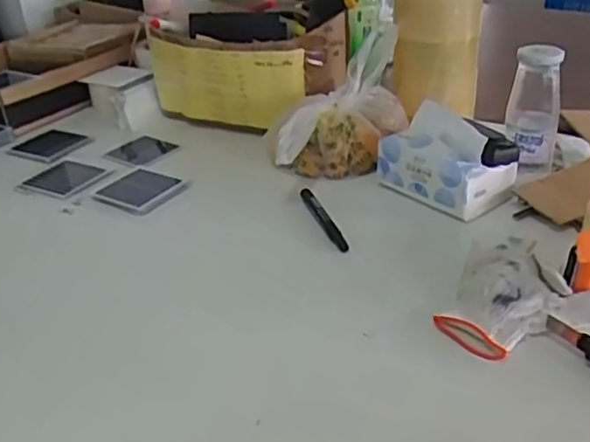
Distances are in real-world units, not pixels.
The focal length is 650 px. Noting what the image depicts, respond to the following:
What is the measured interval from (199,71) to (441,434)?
1.940 ft

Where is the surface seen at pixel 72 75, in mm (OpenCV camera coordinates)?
(-347, -228, 1029)

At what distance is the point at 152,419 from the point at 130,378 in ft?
0.167

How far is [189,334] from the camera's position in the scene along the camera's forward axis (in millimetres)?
702

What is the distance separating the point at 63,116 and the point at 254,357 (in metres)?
0.552

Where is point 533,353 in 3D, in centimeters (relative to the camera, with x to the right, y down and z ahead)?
(20.0, 11.1, 53.4)

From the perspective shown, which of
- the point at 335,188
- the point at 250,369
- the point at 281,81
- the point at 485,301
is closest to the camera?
the point at 485,301

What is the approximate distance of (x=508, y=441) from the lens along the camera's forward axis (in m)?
0.505

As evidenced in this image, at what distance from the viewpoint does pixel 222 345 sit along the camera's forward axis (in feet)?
2.293

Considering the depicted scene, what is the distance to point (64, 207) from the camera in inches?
31.11

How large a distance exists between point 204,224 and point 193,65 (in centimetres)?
26.9

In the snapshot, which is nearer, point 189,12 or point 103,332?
point 103,332

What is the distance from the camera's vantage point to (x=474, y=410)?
0.524 m

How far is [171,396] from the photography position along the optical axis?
2.328 feet

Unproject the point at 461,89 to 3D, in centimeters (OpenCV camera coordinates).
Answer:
(24.0, -18.9, 91.8)

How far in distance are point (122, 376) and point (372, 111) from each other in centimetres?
43.0

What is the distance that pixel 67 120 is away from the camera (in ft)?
3.323

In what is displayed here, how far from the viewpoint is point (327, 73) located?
942 mm

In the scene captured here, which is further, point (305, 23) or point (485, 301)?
point (305, 23)

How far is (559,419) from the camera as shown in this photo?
0.492 meters

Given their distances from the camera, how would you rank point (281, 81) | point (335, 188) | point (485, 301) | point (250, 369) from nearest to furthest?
point (485, 301) < point (250, 369) < point (335, 188) < point (281, 81)

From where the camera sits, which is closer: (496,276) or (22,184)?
(496,276)

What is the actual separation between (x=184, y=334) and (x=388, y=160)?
12.16 inches
